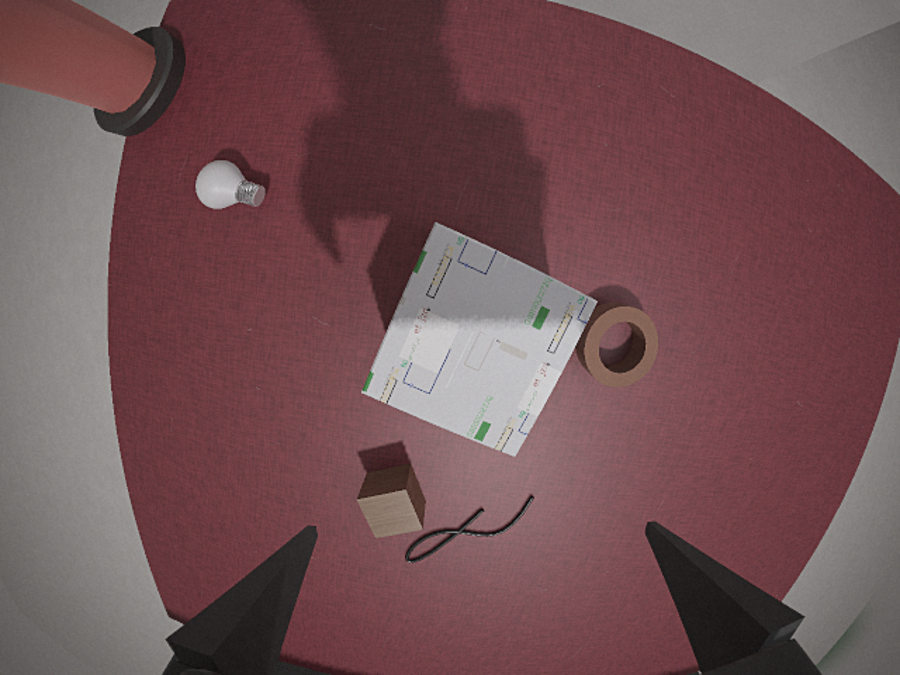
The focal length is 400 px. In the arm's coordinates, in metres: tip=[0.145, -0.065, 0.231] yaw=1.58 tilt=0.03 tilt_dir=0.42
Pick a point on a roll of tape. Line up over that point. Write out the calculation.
Roll of tape: pixel (637, 352)
Spot straight below the gripper: (469, 391)
Offset right in the picture ≈ 0.107 m
Offset up in the picture ≈ 0.028 m
Picture right, in the arm's axes = (cos(yaw), sin(yaw)) = (cos(1.58), sin(1.58)) = (-0.009, 1.000)
Picture up, in the arm's axes = (-sin(yaw), cos(yaw)) = (-1.000, -0.009)
Move = offset right × picture right + offset up × picture up = 0.107 × (-0.009, 1.000) + 0.028 × (-1.000, -0.009) = (-0.029, 0.107) m
Target = tip + move = (0.145, -0.065) + (-0.029, 0.107) = (0.116, 0.042) m
Distance to move = √((-0.029)² + 0.107²) = 0.111 m
Lined up before moving (within 0.02 m)? 0.111 ≥ 0.02, so no
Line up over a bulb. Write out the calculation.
Bulb: pixel (227, 186)
Spot straight below the gripper: (469, 391)
Offset right in the picture ≈ -0.145 m
Offset up in the picture ≈ 0.131 m
Picture right, in the arm's axes = (cos(yaw), sin(yaw)) = (cos(1.58), sin(1.58)) = (-0.009, 1.000)
Picture up, in the arm's axes = (-sin(yaw), cos(yaw)) = (-1.000, -0.009)
Move = offset right × picture right + offset up × picture up = -0.145 × (-0.009, 1.000) + 0.131 × (-1.000, -0.009) = (-0.130, -0.146) m
Target = tip + move = (0.145, -0.065) + (-0.130, -0.146) = (0.015, -0.211) m
Distance to move = √((-0.130)² + (-0.146)²) = 0.195 m
Lined up before moving (within 0.02 m)? 0.195 ≥ 0.02, so no
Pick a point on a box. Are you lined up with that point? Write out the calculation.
Box: pixel (477, 341)
Spot straight below the gripper: (469, 391)
Offset right in the picture ≈ -0.001 m
Offset up in the picture ≈ 0.051 m
Picture right, in the arm's axes = (cos(yaw), sin(yaw)) = (cos(1.58), sin(1.58)) = (-0.009, 1.000)
Picture up, in the arm's axes = (-sin(yaw), cos(yaw)) = (-1.000, -0.009)
Move = offset right × picture right + offset up × picture up = -0.001 × (-0.009, 1.000) + 0.051 × (-1.000, -0.009) = (-0.051, -0.001) m
Target = tip + move = (0.145, -0.065) + (-0.051, -0.001) = (0.094, -0.066) m
Distance to move = √((-0.051)² + (-0.001)²) = 0.051 m
Lined up (within 0.02 m)? 0.051 ≥ 0.02, so no
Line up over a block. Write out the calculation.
Block: pixel (393, 501)
Spot straight below the gripper: (469, 391)
Offset right in the picture ≈ -0.048 m
Offset up in the picture ≈ -0.063 m
Picture right, in the arm's axes = (cos(yaw), sin(yaw)) = (cos(1.58), sin(1.58)) = (-0.009, 1.000)
Picture up, in the arm's axes = (-sin(yaw), cos(yaw)) = (-1.000, -0.009)
Move = offset right × picture right + offset up × picture up = -0.048 × (-0.009, 1.000) + (-0.063) × (-1.000, -0.009) = (0.063, -0.047) m
Target = tip + move = (0.145, -0.065) + (0.063, -0.047) = (0.208, -0.112) m
Distance to move = √(0.063² + (-0.047)²) = 0.079 m
Lined up before moving (within 0.02 m)? 0.079 ≥ 0.02, so no
